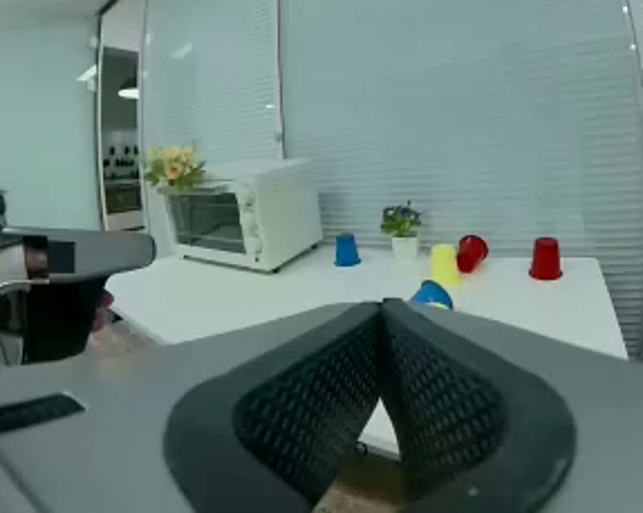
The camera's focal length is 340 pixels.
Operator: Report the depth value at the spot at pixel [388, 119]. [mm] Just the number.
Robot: 889
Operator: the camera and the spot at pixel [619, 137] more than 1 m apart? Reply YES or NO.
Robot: NO
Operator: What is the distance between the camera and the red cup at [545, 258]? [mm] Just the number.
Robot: 613
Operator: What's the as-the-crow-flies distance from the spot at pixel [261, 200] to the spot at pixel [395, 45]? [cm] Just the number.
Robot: 56.7
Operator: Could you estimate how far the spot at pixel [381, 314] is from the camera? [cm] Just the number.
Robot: 11.4
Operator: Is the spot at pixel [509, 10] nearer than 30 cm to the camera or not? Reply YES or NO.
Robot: NO
